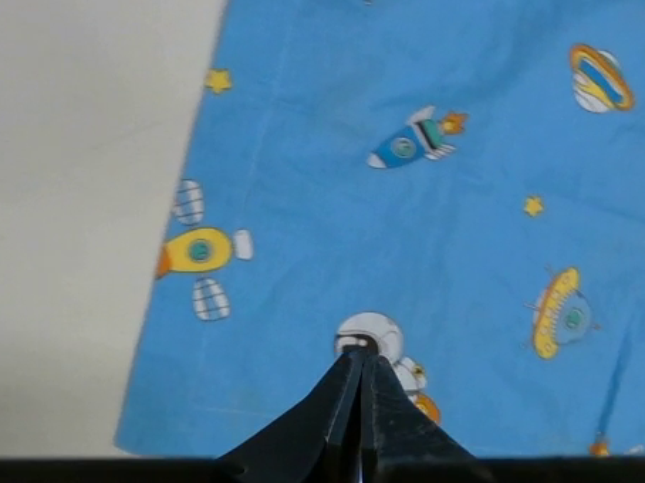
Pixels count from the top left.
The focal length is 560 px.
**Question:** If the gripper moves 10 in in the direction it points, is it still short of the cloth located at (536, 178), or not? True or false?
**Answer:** false

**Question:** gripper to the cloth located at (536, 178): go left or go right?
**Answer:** right

